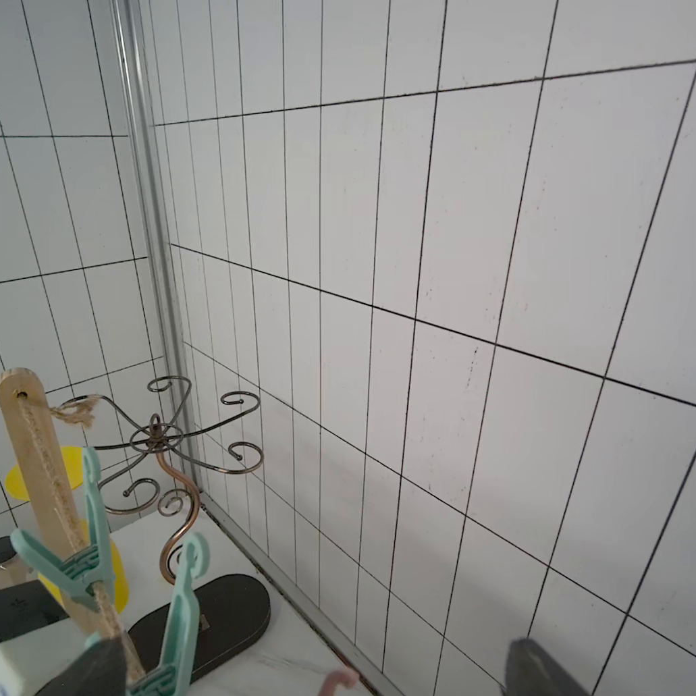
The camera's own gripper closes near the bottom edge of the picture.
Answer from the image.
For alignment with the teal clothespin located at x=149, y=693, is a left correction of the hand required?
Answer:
Yes.
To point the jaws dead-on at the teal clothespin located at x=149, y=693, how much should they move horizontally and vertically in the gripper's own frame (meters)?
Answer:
Left: 0.053 m, down: 0.054 m.
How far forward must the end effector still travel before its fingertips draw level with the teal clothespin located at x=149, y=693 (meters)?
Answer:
Approx. 0.028 m.
